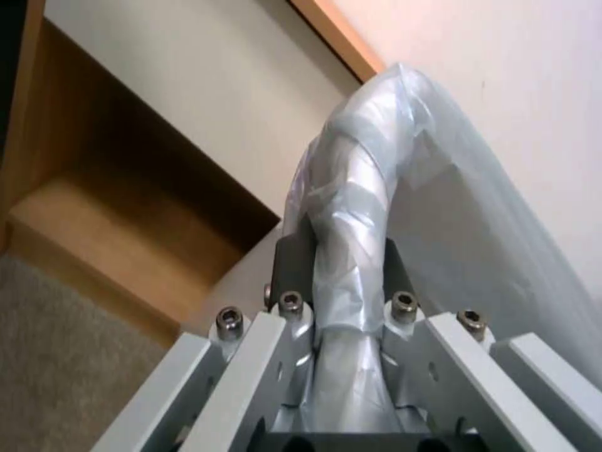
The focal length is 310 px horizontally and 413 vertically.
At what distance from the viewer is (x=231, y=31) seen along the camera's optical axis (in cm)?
28.1

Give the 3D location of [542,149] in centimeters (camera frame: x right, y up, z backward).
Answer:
(52.1, 12.5, -65.6)

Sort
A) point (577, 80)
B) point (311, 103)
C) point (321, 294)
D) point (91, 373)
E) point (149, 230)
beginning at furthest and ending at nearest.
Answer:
point (577, 80), point (149, 230), point (91, 373), point (311, 103), point (321, 294)

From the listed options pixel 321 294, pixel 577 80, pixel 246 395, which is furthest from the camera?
pixel 577 80

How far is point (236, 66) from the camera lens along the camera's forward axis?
0.961 ft

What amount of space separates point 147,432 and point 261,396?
0.077ft

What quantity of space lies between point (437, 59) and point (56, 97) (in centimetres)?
61.7

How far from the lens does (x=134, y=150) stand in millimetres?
575

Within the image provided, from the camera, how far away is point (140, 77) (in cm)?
30.2

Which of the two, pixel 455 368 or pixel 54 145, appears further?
pixel 54 145

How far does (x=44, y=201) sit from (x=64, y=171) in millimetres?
55

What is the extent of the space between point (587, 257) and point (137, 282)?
3.320 ft

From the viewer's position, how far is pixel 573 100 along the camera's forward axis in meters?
0.61

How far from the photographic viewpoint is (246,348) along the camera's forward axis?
7.7 cm

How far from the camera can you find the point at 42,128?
36.7 centimetres

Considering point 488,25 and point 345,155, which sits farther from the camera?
point 488,25

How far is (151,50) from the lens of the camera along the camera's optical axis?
29.1 centimetres

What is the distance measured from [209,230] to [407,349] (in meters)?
0.54

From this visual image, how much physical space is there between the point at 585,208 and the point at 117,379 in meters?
0.98

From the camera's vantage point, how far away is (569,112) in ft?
2.05

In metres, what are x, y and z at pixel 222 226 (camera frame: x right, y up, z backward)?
(-0.160, 0.000, -0.621)

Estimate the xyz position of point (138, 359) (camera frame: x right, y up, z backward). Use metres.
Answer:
(-0.239, -0.147, -0.445)

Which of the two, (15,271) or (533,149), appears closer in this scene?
(15,271)
